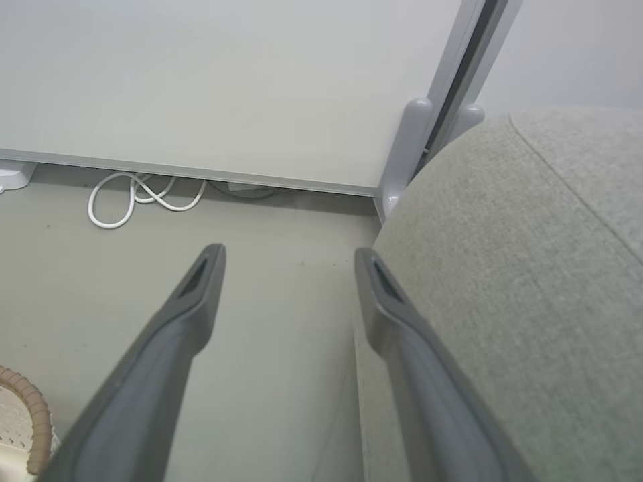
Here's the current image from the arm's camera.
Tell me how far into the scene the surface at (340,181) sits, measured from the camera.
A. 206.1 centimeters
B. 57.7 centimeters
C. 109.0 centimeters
B
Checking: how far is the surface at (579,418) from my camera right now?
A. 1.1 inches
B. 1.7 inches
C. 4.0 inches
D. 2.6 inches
C
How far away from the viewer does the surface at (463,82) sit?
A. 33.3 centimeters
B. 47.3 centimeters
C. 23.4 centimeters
B
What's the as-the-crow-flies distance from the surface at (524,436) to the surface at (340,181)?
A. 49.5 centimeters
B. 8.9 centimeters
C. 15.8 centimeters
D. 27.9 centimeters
A
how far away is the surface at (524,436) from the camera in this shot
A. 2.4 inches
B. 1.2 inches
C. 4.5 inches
C
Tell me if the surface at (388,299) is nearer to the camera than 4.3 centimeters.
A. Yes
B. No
B
